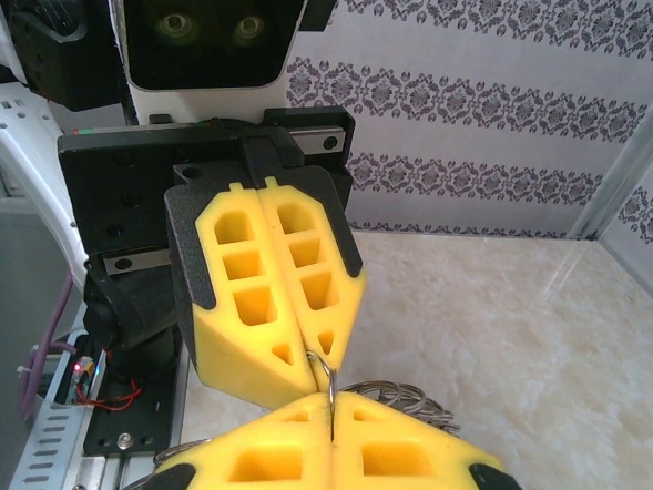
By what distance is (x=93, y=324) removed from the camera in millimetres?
365

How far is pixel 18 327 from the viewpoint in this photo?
0.465 m

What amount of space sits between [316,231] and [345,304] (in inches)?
0.93

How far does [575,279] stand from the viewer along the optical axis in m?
0.697

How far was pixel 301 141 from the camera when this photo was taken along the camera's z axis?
0.541ft

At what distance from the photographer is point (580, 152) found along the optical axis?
2.469 feet

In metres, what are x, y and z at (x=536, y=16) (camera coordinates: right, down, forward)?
(0.288, -0.315, 0.596)

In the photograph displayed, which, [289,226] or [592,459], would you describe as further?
[592,459]

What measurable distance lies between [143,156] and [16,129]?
320mm

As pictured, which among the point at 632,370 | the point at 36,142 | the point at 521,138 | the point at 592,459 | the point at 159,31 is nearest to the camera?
the point at 159,31

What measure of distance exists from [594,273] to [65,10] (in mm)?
783

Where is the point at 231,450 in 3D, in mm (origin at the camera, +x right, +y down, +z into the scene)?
(-15, 32, 68)

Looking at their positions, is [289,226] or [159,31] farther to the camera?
[289,226]

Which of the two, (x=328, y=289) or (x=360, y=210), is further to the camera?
(x=360, y=210)

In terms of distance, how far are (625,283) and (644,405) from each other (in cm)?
25.9

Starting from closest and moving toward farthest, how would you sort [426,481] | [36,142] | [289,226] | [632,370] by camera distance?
[426,481]
[289,226]
[36,142]
[632,370]

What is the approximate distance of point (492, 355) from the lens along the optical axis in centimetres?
54.3

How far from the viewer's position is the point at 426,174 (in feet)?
2.422

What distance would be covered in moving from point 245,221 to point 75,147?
0.169 ft

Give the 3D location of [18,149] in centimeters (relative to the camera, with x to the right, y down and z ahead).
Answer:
(-25.5, -7.9, 36.1)

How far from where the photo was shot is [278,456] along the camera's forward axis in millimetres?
71

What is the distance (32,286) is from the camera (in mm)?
511

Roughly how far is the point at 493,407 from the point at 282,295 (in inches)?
17.70
